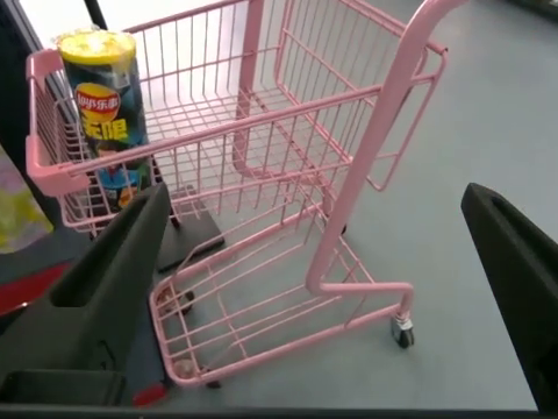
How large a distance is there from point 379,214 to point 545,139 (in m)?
0.87

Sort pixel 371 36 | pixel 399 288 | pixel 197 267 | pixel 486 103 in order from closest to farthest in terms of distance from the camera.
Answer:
pixel 399 288 < pixel 197 267 < pixel 486 103 < pixel 371 36

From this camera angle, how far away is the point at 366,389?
3.051 feet

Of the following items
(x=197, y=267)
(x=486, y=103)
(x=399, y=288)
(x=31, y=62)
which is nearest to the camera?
(x=31, y=62)

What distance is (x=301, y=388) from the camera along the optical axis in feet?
3.06

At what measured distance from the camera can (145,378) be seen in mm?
857

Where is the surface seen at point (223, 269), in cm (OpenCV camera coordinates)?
(-15.7, 17.1, 109.9)

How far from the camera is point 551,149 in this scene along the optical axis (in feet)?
5.03

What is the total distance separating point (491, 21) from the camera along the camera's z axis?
7.556 feet

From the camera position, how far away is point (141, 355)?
88.8 centimetres

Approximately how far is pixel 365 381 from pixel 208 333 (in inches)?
16.07

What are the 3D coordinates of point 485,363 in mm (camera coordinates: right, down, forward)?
(523, 391, 967)

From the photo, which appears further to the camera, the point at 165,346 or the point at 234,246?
the point at 234,246

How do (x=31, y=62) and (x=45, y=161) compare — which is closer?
(x=45, y=161)

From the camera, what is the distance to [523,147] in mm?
1540

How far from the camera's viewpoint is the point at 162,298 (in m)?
1.00

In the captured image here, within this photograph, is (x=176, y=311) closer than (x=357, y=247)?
Yes

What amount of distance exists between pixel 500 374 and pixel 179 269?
85.8cm

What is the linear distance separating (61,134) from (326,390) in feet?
2.58

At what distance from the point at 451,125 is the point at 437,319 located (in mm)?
928

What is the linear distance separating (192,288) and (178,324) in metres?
0.10

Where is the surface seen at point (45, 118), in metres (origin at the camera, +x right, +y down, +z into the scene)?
(-0.309, -0.121, 0.514)

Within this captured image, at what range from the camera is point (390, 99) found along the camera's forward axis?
436 mm
